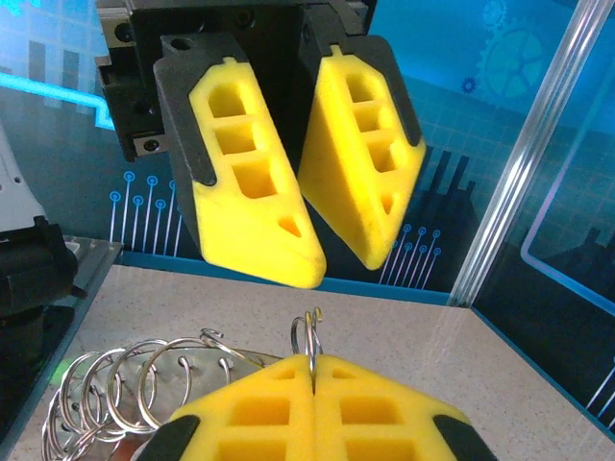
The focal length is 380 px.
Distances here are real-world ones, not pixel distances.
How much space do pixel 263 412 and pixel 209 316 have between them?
0.494 metres

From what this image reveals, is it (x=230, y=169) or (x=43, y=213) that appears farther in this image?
(x=43, y=213)

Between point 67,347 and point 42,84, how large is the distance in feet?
1.301

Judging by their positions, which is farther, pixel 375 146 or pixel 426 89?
pixel 426 89

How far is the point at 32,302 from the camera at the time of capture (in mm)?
317

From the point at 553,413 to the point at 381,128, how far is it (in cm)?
61.0

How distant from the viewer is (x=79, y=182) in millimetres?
615

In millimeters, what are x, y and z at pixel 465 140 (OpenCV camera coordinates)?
(308, -185, 737)

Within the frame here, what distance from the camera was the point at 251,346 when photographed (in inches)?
19.79

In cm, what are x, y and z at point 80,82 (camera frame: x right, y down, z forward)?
(-34.6, -23.0, 56.3)

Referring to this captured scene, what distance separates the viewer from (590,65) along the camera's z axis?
67.6 cm

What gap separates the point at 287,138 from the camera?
0.505 ft

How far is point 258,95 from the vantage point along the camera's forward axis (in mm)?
103

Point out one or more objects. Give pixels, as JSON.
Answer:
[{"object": "keyring", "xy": [310, 331]}]

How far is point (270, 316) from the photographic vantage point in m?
0.581

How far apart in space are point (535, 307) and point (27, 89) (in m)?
0.929

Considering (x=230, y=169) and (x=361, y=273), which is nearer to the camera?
(x=230, y=169)

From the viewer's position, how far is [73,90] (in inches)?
22.24
